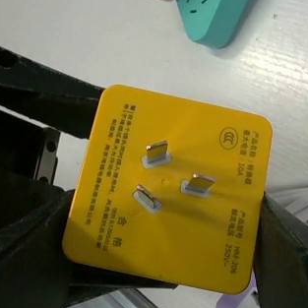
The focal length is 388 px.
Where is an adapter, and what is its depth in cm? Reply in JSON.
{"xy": [169, 183], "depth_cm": 12.4}
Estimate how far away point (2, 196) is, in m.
0.172
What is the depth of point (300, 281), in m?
0.082
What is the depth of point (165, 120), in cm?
13.0
